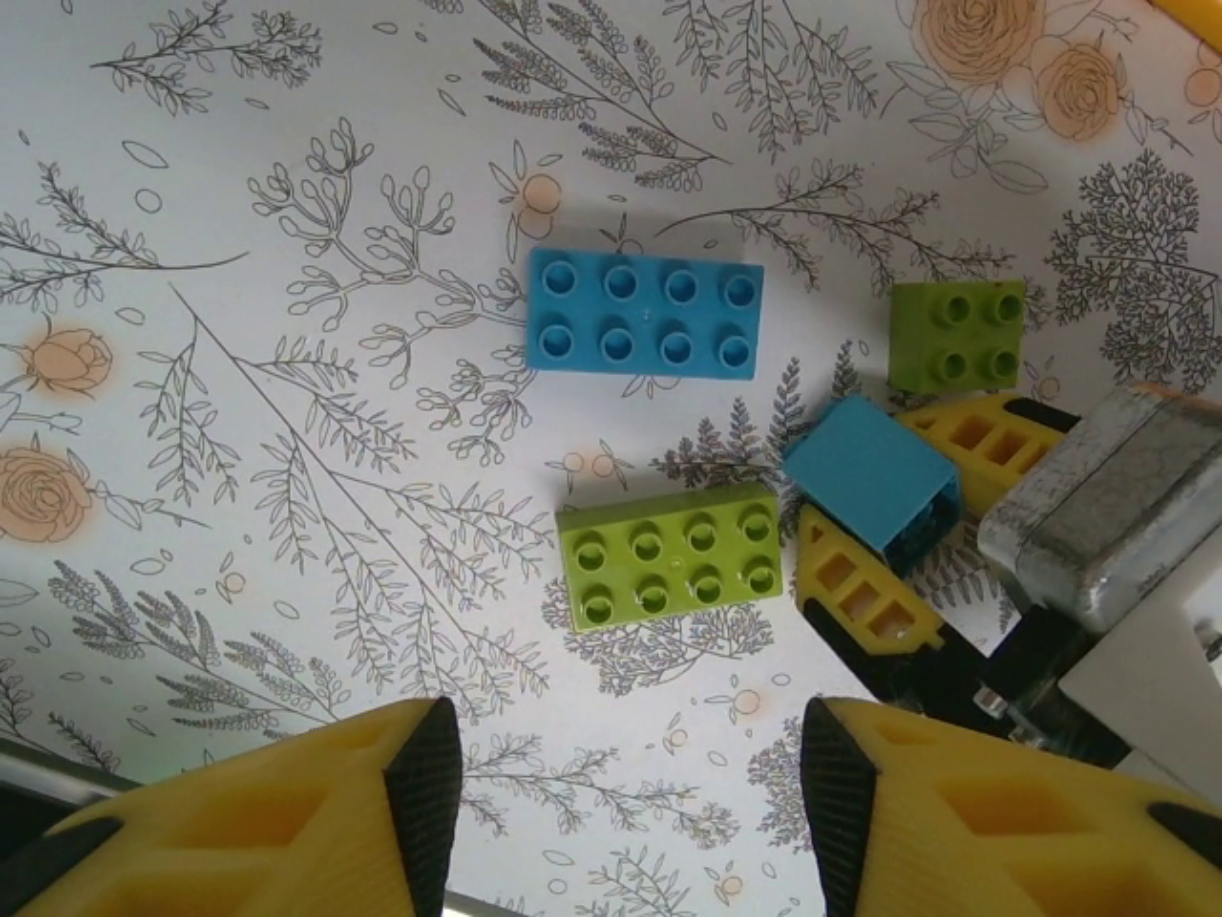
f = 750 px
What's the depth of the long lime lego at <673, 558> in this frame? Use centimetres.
It's 21.4 centimetres away.
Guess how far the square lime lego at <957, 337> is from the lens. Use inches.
That's 8.4 inches.
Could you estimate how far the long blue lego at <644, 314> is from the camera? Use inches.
The camera is 7.8 inches from the long blue lego at <644, 314>.
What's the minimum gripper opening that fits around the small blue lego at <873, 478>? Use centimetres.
Around 3.2 centimetres, I'd say.
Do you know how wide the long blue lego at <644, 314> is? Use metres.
Somewhere near 0.032 metres.
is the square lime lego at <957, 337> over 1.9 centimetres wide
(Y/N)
Y
